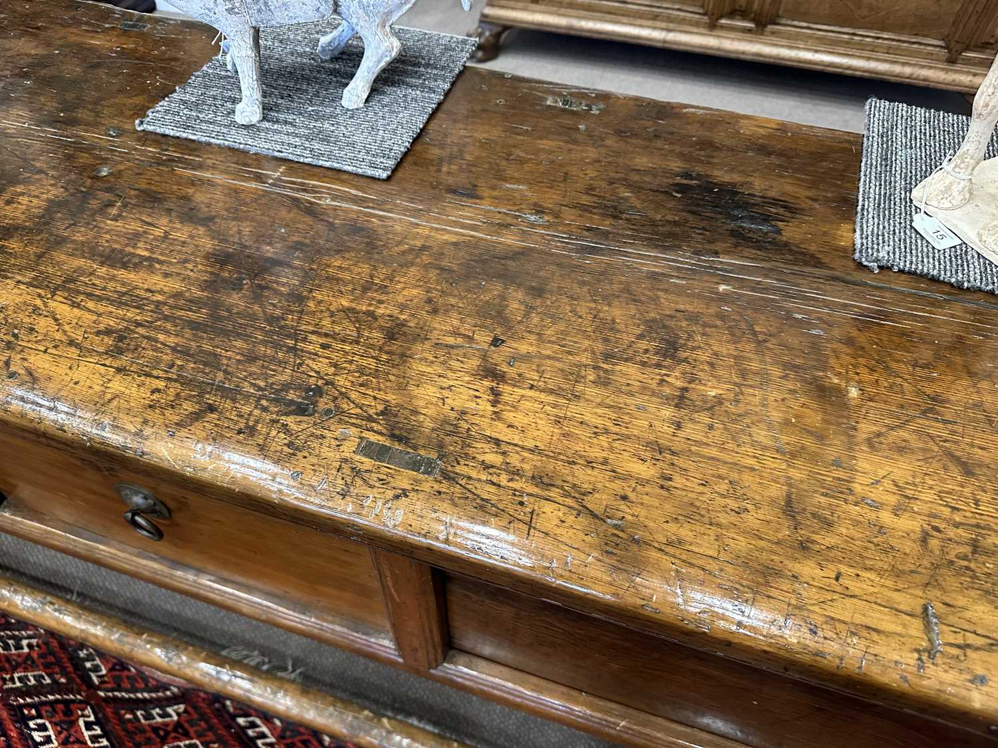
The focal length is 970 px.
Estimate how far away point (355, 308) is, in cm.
92.7
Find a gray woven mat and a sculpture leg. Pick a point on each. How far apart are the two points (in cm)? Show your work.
Gray woven mat: at (319, 101), depth ≈ 114.0 cm
Sculpture leg: at (247, 74), depth ≈ 108.6 cm
Difference across the image ≈ 7.1 cm
Depth difference = 114.0 - 108.6 = 5.4 cm
Distance = √(difference across the image² + depth difference²) = √(7.1² + 5.4²) = 8.9 cm
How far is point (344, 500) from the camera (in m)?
0.808
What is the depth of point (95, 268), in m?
0.956
